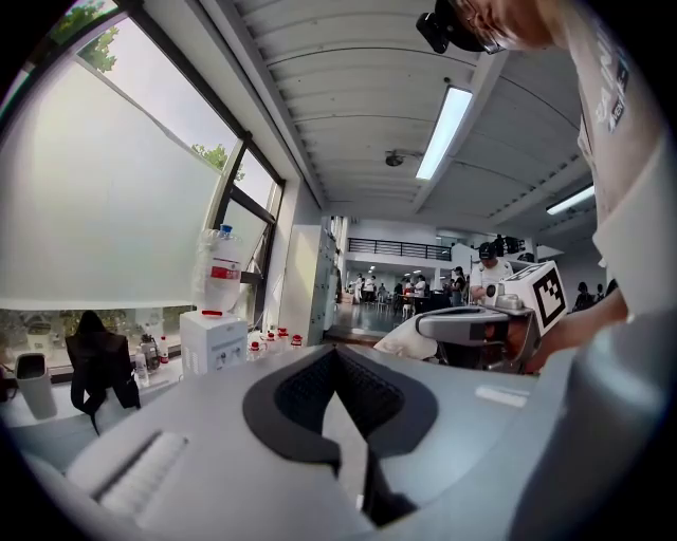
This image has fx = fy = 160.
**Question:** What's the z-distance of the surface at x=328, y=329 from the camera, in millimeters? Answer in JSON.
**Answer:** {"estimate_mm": 2811}

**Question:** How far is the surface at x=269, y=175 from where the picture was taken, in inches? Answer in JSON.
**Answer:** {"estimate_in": 77.8}

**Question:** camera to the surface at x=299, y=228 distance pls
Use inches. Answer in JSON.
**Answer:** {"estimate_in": 79.9}

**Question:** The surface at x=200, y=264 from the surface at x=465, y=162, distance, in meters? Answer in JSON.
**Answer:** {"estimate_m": 2.912}

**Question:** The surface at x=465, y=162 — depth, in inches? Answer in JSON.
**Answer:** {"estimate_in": 59.9}

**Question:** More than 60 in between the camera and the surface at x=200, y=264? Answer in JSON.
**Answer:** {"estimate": false}

